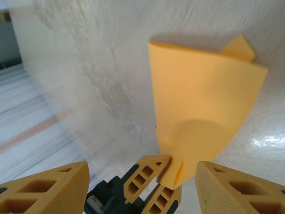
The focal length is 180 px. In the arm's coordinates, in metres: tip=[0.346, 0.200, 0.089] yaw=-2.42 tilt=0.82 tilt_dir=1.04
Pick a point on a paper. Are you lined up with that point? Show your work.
Paper: at (200, 102)
Spot straight below the gripper: (210, 108)
Gap right in the image ≈ -0.009 m
Gap up in the image ≈ 0.000 m
Image right, in the arm's axes = (cos(yaw), sin(yaw)) = (cos(-2.42), sin(-2.42)) = (-0.751, -0.661)
Image up, in the arm's axes = (-sin(yaw), cos(yaw)) = (0.661, -0.751)
Move = gap right × image right + gap up × image up = -0.009 × (-0.751, -0.661) + 0.000 × (0.661, -0.751) = (0.007, 0.006) m
New position = tip + move = (0.346, 0.200) + (0.007, 0.006) = (0.353, 0.206) m
Distance to move = √(0.007² + 0.006²) = 0.009 m
Lined up (within 0.02 m)? 0.009 < 0.02, so yes
